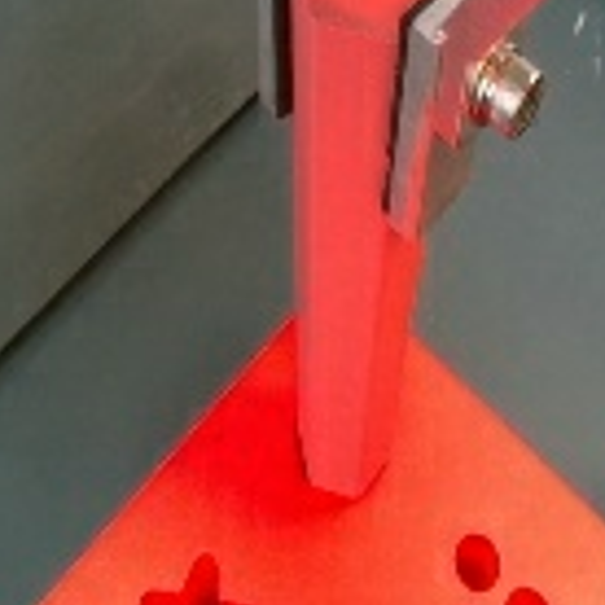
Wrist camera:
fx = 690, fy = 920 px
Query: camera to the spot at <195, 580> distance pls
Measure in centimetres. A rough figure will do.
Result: Roughly 24 centimetres
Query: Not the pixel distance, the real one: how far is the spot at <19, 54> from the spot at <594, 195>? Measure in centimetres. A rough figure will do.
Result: Roughly 29 centimetres
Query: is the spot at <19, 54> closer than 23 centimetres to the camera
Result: No
